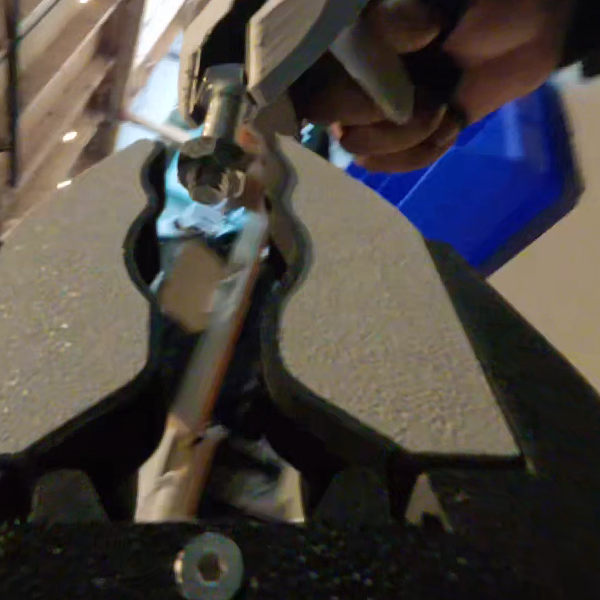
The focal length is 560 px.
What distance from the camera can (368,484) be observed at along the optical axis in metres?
0.07

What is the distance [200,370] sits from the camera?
227.4cm

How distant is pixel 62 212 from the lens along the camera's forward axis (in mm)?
95

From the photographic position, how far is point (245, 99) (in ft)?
0.45

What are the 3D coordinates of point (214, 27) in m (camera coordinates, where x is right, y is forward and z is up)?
(-0.026, 0.155, 0.083)

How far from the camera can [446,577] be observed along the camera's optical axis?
0.06 metres

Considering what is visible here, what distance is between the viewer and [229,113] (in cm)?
13.3

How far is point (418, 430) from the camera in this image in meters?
0.07

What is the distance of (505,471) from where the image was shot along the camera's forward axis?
0.236 feet

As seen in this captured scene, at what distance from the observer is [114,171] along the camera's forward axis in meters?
0.10
